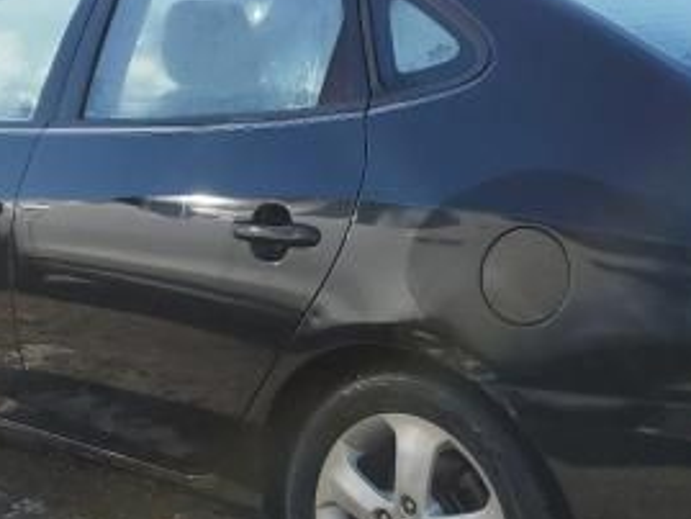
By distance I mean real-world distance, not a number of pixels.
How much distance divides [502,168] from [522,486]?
1.99 ft

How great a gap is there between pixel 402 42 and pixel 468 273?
1.86 ft

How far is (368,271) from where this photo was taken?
2.55 m

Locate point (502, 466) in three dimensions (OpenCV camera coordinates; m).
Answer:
(0.30, 0.40, 2.42)

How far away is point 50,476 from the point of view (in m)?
4.03

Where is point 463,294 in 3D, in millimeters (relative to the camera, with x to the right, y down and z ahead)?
(224, 66, 2413)

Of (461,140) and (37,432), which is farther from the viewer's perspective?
(37,432)

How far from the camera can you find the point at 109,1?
3.33 metres

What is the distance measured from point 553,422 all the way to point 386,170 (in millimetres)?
610

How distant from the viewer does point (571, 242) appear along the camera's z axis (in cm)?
229

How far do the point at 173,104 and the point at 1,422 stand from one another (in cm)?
107

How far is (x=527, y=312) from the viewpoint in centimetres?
234

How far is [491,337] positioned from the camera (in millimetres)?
2387

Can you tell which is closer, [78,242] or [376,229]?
[376,229]

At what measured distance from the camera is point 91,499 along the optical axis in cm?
385

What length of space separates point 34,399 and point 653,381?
1.80 m

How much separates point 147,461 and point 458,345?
3.48 ft

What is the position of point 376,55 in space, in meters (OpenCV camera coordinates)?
(0.07, -0.43, 2.72)

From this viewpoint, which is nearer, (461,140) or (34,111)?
(461,140)

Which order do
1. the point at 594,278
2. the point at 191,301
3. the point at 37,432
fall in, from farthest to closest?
the point at 37,432 → the point at 191,301 → the point at 594,278

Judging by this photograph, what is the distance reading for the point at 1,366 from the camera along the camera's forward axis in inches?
135

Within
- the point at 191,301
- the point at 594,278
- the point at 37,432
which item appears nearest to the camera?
the point at 594,278

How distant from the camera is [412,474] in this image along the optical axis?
8.53 feet
